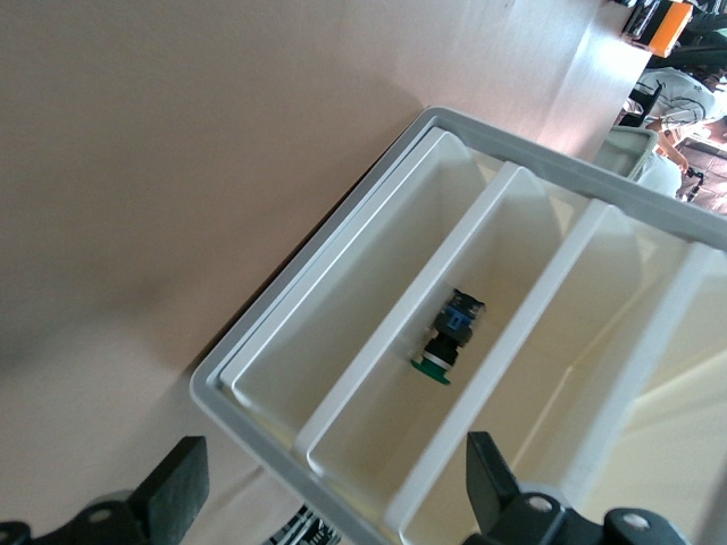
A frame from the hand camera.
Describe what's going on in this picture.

A camera near a gripper looks down at a white divided bin with a grey rim on a smooth, shiny surface. One small black and blue part with a green end lies in a compartment, and two dark gripper jaws show at the bottom. Other equipment and part of a person can be seen in the top right corner.

Compute the depth of the small green-capped button near (449, 336) in camera coordinates.

About 36.0cm

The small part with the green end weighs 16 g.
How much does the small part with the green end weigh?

16 g

camera to point (334, 520) distance pls

About 23.3cm

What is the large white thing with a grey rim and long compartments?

It is a plastic bin or tray split into long sections by dividers.

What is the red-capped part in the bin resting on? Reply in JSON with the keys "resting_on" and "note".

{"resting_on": "the floor of one of the bin's white compartments", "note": "the cap is green, not red"}

